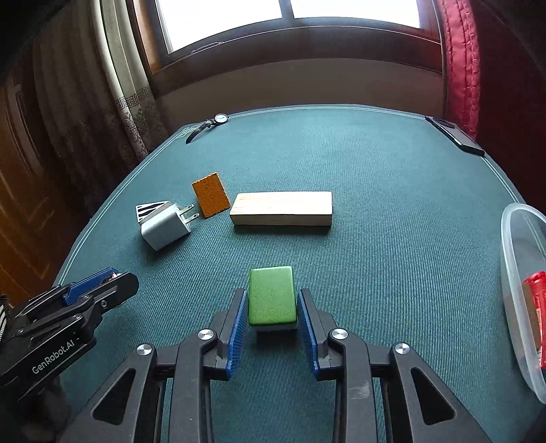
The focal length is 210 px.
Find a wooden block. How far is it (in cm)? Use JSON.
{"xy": [306, 208], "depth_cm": 17.3}
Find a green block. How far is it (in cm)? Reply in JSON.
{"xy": [272, 295], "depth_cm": 11.6}
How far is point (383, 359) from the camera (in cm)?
6.5
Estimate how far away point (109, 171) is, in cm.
68.6
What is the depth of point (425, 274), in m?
0.131
